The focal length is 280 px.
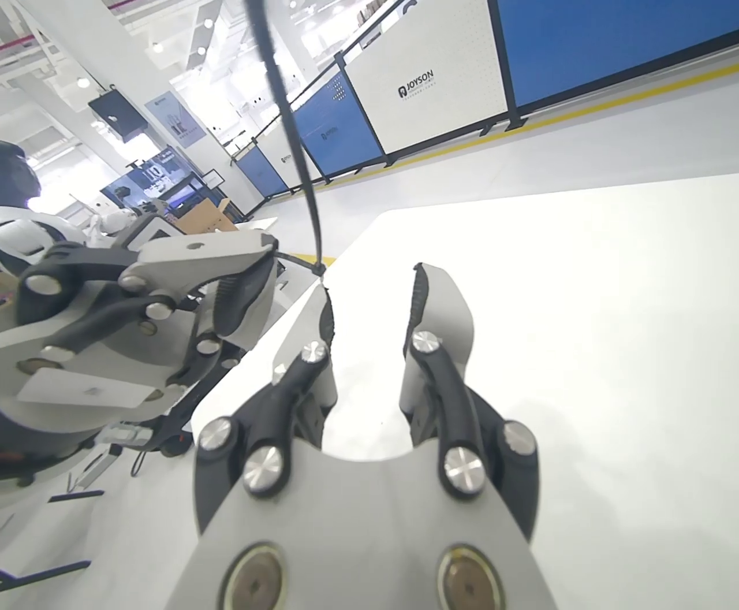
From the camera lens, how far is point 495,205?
428mm

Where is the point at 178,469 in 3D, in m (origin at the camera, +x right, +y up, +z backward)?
(-1.152, -1.046, -1.493)

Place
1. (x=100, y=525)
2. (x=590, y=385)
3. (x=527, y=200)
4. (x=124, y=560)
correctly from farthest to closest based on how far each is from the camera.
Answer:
(x=100, y=525)
(x=124, y=560)
(x=527, y=200)
(x=590, y=385)

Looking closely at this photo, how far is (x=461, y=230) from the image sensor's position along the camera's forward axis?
0.430m

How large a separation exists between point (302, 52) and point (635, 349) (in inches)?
243.77

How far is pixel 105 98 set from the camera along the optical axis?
12.180ft

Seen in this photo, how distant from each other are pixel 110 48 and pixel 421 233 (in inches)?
236.01

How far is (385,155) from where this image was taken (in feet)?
9.708

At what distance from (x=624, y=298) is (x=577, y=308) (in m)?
0.035

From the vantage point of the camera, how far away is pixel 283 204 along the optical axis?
424.0cm

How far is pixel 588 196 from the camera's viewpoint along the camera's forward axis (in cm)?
34.0

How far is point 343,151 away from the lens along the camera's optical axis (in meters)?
3.234

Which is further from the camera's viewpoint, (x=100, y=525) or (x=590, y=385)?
(x=100, y=525)

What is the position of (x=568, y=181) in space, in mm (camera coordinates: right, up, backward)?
(1022, 577, -1371)

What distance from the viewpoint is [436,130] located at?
2.454 meters

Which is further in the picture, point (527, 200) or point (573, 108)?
point (573, 108)

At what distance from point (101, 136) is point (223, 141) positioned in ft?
5.694
